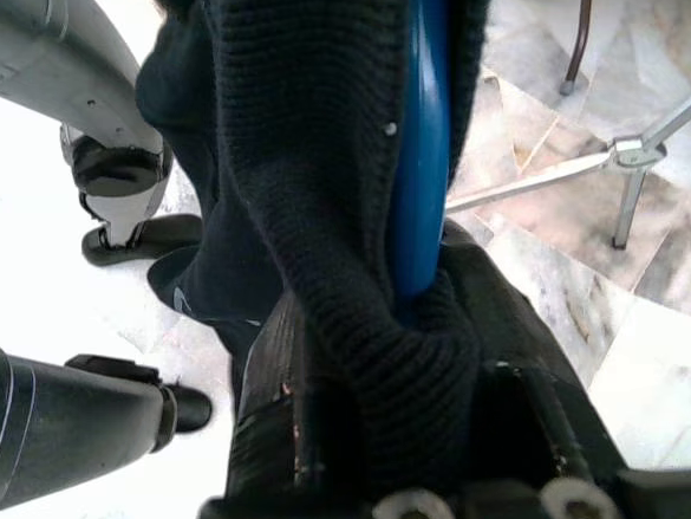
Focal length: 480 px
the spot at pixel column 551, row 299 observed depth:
940 millimeters
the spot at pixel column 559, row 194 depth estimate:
1009 millimeters
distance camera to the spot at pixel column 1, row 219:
781 millimeters
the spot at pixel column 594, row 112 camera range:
1088 millimeters
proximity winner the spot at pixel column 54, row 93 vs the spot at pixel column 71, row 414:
The spot at pixel column 71, row 414
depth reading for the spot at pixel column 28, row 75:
314 millimeters
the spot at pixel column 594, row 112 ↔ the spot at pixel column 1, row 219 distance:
1203 millimeters
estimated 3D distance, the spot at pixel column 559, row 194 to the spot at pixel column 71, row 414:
980 millimeters
